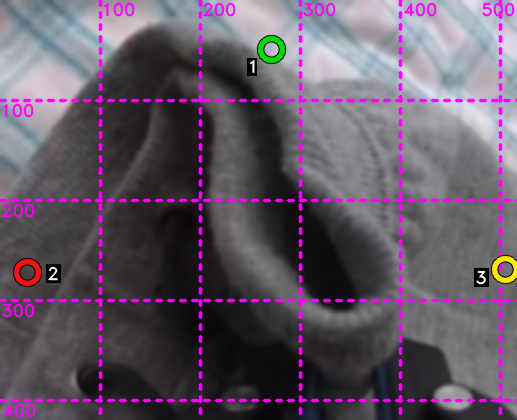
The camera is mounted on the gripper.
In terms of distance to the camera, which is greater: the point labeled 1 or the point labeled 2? The point labeled 1.
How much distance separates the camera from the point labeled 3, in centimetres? Approx. 14.4 centimeters.
